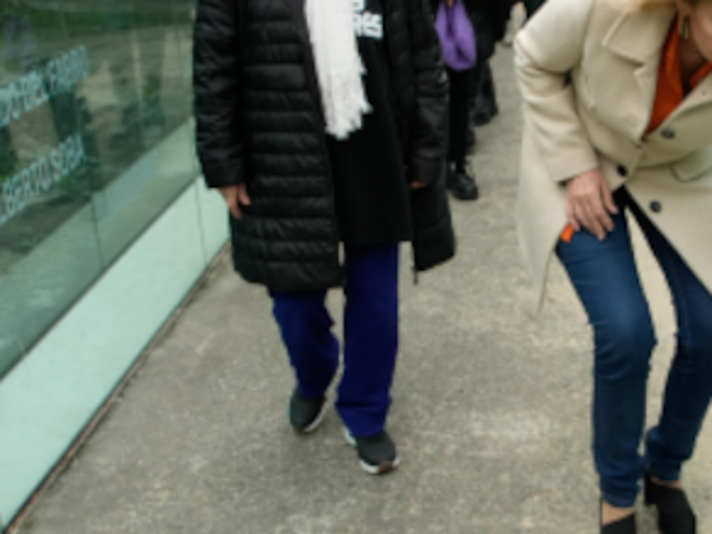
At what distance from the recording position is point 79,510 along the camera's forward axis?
3693 mm

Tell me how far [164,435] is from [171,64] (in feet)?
6.32

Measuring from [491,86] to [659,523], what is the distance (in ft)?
14.0

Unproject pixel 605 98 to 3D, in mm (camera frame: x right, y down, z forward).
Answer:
(560, -378, 2742)

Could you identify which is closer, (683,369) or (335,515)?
(683,369)

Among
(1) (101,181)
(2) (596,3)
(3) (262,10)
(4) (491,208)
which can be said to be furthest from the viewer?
(4) (491,208)

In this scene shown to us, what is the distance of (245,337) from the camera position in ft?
15.6

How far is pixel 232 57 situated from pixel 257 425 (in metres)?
1.28

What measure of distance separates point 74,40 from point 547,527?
89.3 inches

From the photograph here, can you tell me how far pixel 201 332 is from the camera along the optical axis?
483 centimetres

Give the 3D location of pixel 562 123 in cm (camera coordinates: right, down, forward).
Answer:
(48, -34, 287)

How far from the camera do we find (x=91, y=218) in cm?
446

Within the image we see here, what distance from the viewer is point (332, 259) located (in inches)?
138

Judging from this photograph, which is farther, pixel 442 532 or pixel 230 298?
pixel 230 298

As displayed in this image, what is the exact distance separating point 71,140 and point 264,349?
101 cm

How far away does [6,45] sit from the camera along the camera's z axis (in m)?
3.77

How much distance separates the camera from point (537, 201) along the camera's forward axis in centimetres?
295

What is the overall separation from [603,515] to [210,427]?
1424 millimetres

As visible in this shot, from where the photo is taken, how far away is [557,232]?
115 inches

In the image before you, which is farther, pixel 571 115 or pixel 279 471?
pixel 279 471

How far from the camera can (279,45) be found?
10.9ft

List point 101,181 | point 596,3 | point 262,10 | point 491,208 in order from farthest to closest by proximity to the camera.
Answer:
point 491,208, point 101,181, point 262,10, point 596,3

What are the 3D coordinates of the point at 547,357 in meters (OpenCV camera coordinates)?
(0.68, 0.32, 4.41)
